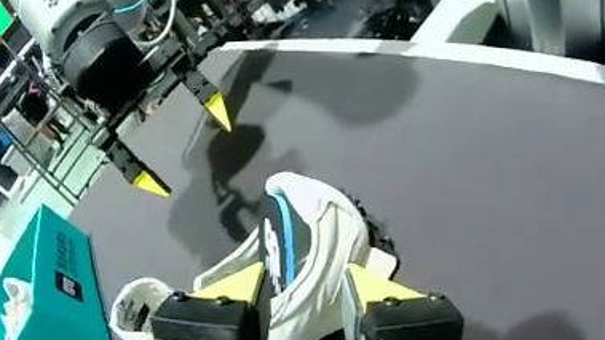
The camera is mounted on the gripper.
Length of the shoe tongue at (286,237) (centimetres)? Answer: I'd guess 6.6 centimetres.
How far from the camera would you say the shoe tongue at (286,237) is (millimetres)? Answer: About 223 millimetres.
